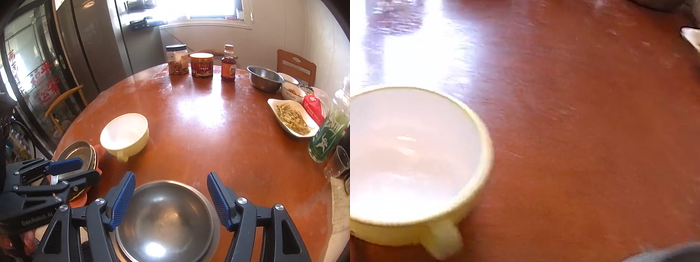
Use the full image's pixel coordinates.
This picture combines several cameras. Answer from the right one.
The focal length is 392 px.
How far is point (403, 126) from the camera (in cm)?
27.3
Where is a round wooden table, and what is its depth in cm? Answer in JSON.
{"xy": [548, 71], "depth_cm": 37.7}
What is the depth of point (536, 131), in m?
0.321
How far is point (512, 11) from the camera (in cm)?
44.8
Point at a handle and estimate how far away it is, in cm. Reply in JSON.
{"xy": [442, 240], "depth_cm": 20.6}
